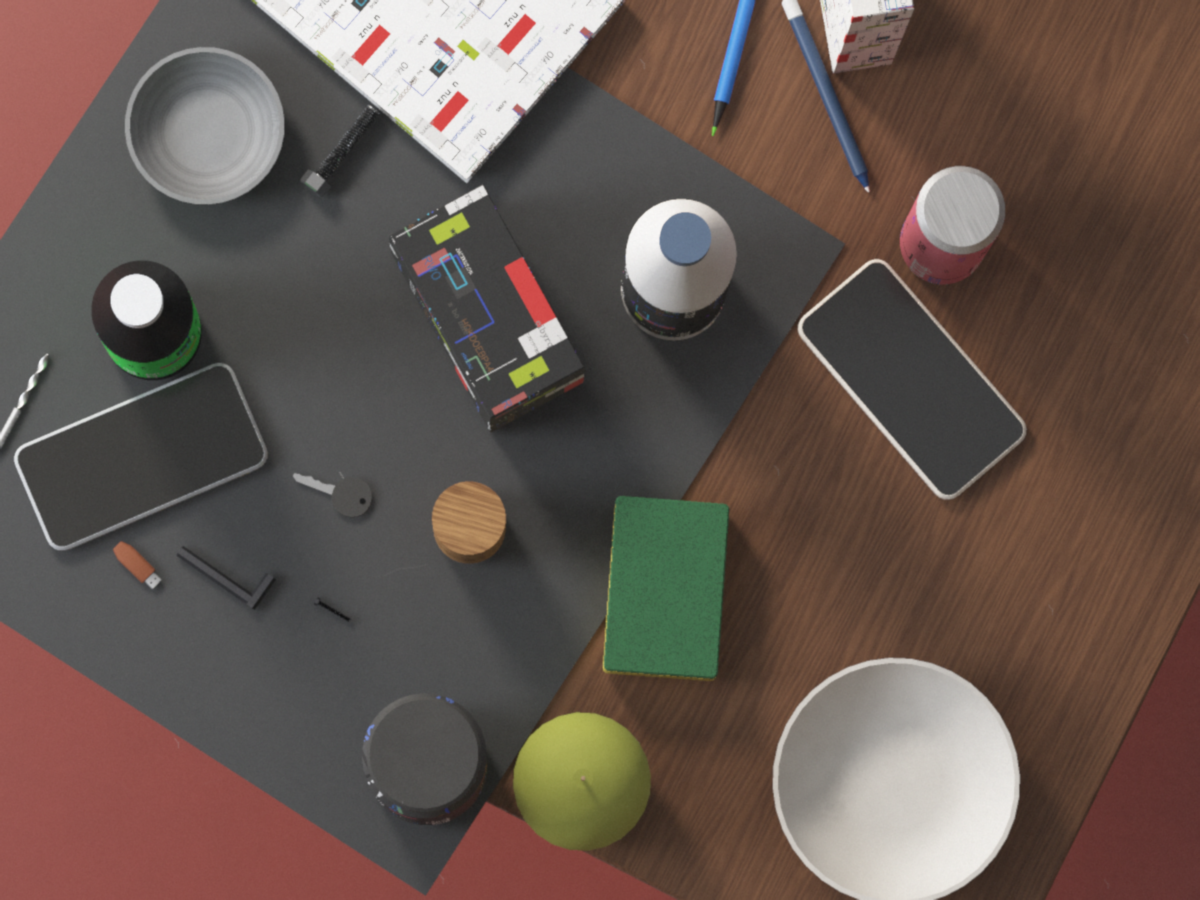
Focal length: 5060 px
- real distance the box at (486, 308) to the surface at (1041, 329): 0.35 meters
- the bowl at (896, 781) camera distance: 3.10 meters
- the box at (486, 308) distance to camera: 3.05 meters
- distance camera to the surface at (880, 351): 3.13 meters
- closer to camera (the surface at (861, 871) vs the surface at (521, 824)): The surface at (861, 871)
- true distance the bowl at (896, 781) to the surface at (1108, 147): 0.42 meters
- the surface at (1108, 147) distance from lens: 3.15 meters
